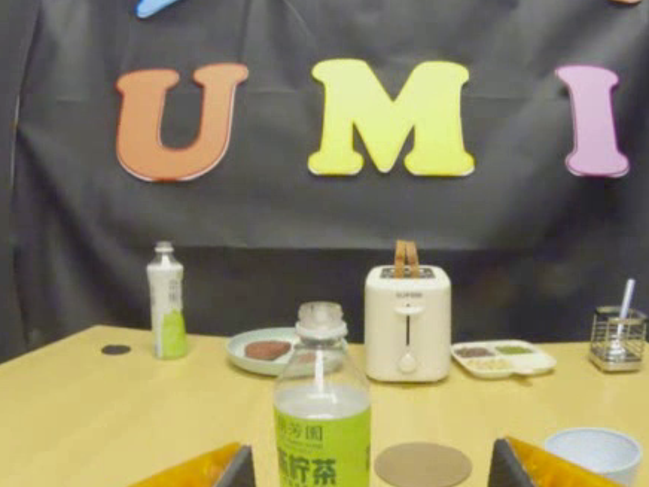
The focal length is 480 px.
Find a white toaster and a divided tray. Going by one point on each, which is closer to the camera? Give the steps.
White toaster: pixel (408, 323), depth ≈ 65.9 cm
Divided tray: pixel (505, 358), depth ≈ 74.0 cm
Compare the depths: 65.9 < 74.0
Answer: white toaster
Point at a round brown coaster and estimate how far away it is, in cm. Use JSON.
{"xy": [423, 463], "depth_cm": 41.4}
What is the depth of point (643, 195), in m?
0.97
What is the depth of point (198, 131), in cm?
95.9
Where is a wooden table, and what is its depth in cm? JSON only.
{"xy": [8, 426], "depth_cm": 38.3}
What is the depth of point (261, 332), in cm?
86.2
